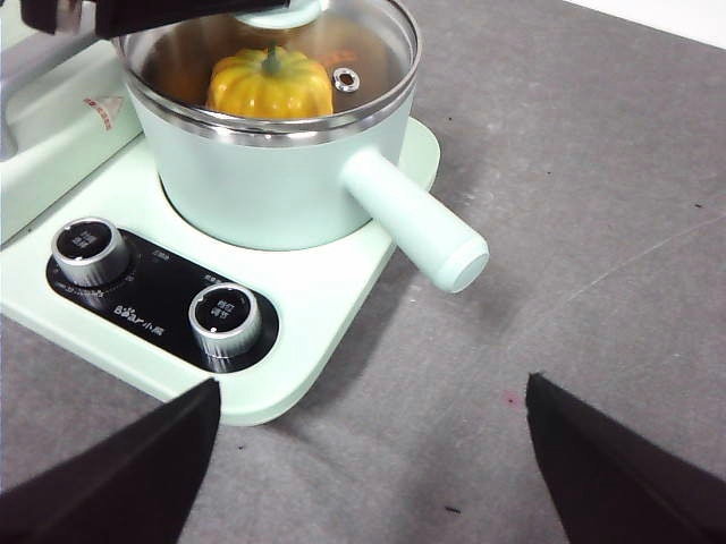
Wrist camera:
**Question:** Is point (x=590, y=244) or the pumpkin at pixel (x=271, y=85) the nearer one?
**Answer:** the pumpkin at pixel (x=271, y=85)

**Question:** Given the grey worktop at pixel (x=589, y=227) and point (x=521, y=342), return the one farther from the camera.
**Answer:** the grey worktop at pixel (x=589, y=227)

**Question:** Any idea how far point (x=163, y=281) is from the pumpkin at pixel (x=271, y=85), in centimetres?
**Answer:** 13.3 centimetres

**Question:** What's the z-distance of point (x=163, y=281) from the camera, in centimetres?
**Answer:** 27.9 centimetres

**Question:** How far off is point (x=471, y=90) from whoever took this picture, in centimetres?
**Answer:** 50.6 centimetres

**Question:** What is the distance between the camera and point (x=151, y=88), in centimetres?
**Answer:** 23.7 centimetres

